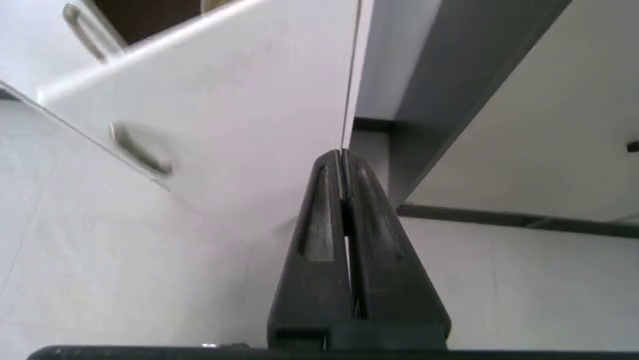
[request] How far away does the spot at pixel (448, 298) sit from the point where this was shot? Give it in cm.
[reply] 104.3 cm
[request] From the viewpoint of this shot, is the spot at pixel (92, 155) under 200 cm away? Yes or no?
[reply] yes
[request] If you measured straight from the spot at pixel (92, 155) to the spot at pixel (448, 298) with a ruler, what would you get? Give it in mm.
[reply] 1270 mm
